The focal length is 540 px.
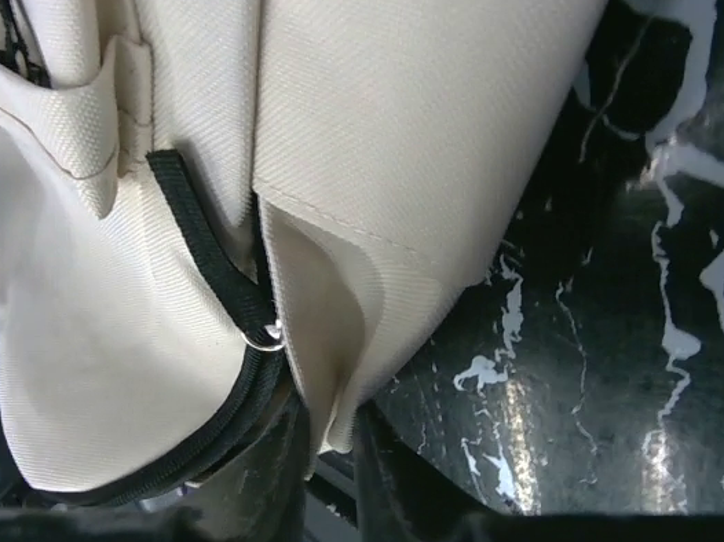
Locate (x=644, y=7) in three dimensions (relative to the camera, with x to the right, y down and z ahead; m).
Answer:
(0.048, -0.045, 0.093)

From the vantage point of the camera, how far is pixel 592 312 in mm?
129

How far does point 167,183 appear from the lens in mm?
120

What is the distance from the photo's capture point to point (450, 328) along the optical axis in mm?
168

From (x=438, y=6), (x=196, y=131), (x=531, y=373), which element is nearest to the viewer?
(x=438, y=6)

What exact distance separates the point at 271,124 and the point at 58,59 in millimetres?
48

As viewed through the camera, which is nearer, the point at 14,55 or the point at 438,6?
the point at 438,6

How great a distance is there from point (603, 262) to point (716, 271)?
2.2cm

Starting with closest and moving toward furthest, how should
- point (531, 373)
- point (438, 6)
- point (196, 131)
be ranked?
point (438, 6) → point (196, 131) → point (531, 373)

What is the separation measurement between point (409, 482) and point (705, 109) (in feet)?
0.26

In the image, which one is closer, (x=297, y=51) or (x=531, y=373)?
(x=297, y=51)

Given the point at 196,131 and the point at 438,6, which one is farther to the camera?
the point at 196,131

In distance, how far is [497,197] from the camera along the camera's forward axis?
10.6cm

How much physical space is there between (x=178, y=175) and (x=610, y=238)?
3.73 inches

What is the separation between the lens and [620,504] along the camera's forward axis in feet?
0.48

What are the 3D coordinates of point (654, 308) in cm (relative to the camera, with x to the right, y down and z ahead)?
(6.2, 0.8, 11.6)

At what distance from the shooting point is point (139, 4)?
0.350 ft

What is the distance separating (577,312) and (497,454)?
0.227 ft

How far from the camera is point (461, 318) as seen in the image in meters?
0.16

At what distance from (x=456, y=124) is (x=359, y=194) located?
0.078ft

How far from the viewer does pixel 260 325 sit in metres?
0.13

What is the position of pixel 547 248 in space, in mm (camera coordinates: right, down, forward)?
(44, -5, 130)

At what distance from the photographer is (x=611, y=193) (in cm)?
11.2
